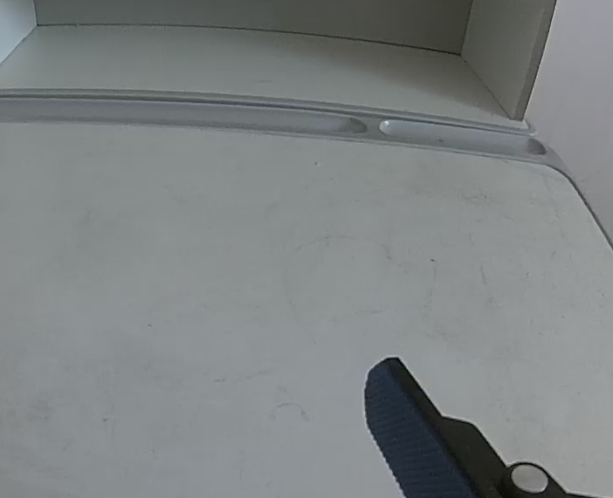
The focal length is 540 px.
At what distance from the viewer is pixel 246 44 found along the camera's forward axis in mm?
503

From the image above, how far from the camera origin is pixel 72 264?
0.854ft

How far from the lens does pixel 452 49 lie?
1.854ft

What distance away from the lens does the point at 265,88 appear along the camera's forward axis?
17.02 inches

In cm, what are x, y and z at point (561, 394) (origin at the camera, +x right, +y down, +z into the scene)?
(13.6, 7.4, 24.8)

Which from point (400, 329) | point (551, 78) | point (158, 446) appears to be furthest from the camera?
point (551, 78)

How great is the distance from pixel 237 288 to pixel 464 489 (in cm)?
20.2

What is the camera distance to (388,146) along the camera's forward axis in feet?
1.287

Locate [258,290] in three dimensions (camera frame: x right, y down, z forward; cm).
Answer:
(-2.4, 2.1, 27.0)

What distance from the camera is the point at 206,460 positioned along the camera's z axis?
19.9cm

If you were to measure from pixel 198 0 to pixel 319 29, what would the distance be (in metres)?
0.131

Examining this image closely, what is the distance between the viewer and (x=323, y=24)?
0.537 meters

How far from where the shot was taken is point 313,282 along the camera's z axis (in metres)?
0.280

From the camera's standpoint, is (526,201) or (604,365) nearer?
(604,365)

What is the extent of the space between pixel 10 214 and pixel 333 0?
0.398m

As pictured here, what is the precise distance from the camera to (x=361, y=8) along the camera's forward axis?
52.7 cm

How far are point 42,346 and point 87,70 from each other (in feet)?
0.976

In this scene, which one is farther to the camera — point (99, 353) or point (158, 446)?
point (99, 353)

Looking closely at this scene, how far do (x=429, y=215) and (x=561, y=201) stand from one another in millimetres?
127

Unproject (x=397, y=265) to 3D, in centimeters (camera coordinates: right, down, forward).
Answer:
(5.2, 0.9, 30.0)

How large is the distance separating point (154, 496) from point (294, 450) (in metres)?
0.059

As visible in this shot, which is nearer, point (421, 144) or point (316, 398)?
point (316, 398)

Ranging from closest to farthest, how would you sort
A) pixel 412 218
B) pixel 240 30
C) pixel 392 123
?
1. pixel 412 218
2. pixel 392 123
3. pixel 240 30
